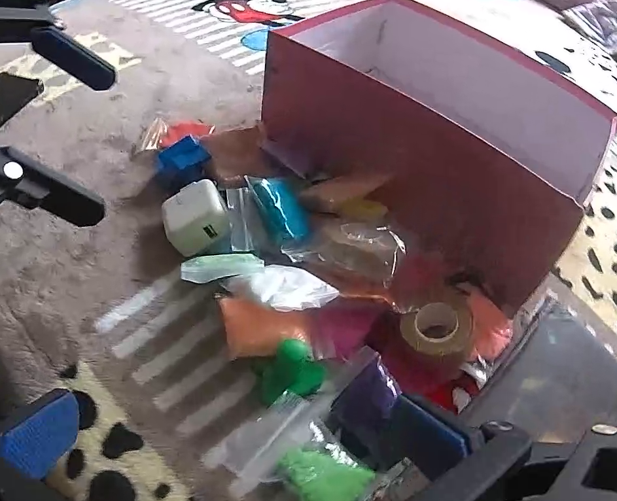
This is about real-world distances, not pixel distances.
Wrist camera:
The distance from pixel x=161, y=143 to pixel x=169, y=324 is 17 cm.
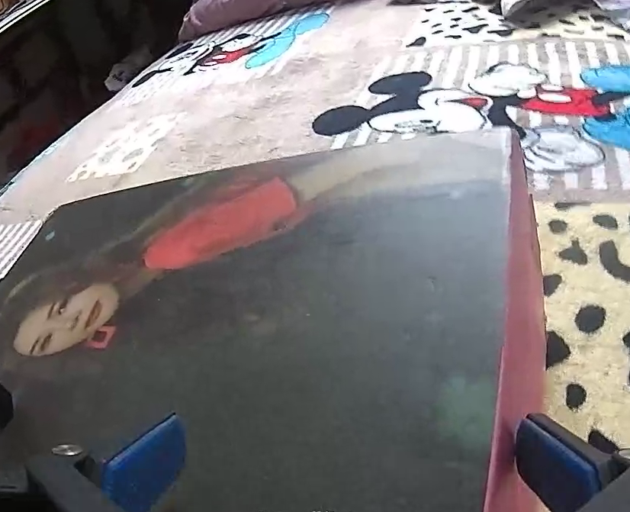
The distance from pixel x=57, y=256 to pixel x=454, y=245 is 19 cm.
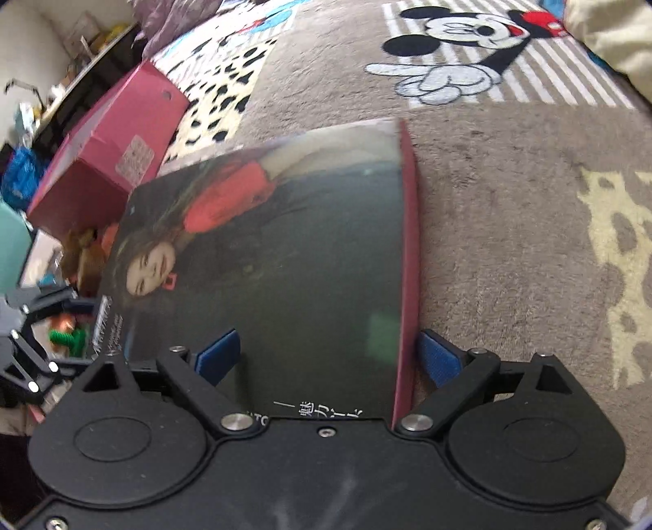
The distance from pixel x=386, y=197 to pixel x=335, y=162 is 4 cm.
